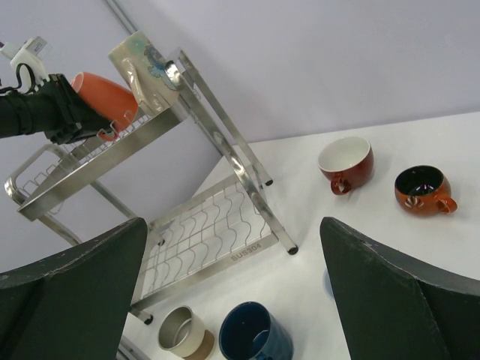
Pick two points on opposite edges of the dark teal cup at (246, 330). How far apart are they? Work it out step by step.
True span ≈ 9.9 cm
Opposite edges: (220, 330), (285, 330)
Apparent span = 285 - 220 = 65 px
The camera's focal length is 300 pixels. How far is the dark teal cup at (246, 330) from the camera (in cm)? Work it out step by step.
Depth = focal length × true span / apparent span = 300 × 9.9 / 65 = 45.7 cm
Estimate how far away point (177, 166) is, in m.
1.032
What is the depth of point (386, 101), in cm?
69.2
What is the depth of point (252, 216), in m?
0.679
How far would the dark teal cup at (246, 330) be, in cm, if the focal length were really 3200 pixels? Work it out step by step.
Depth = focal length × true span / apparent span = 3200 × 9.9 / 65 = 487.4 cm
